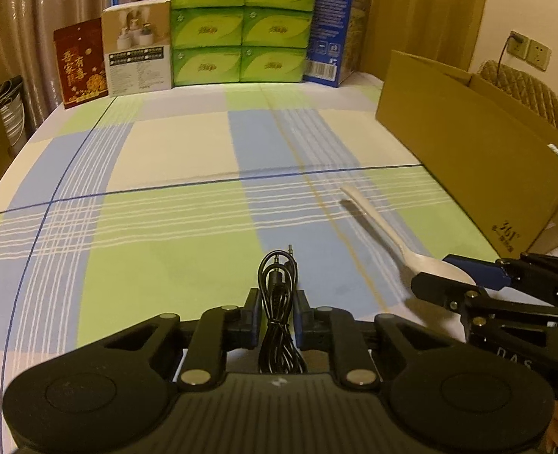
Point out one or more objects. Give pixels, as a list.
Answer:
- cable (278,309)

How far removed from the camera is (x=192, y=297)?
17.9 centimetres

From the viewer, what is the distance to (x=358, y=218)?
249 mm

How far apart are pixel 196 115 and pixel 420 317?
369 mm

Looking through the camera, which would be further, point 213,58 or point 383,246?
point 213,58

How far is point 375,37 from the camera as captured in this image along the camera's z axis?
0.59 meters

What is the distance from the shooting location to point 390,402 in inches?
1.93

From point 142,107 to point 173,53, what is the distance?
4.92 inches

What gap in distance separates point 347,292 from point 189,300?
0.356 ft

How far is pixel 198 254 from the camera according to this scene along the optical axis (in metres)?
0.20

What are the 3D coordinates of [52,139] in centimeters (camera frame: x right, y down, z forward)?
(-34.3, -13.3, 31.2)

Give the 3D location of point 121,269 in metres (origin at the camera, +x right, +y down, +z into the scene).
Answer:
(-0.117, 0.031, 0.186)

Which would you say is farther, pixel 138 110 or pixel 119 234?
pixel 138 110

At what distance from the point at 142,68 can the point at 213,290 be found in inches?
17.33

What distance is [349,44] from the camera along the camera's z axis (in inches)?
19.68

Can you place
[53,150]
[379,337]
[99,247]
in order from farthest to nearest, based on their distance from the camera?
[53,150] → [99,247] → [379,337]

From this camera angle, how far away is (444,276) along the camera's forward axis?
15.8cm

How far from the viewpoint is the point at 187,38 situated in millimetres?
396
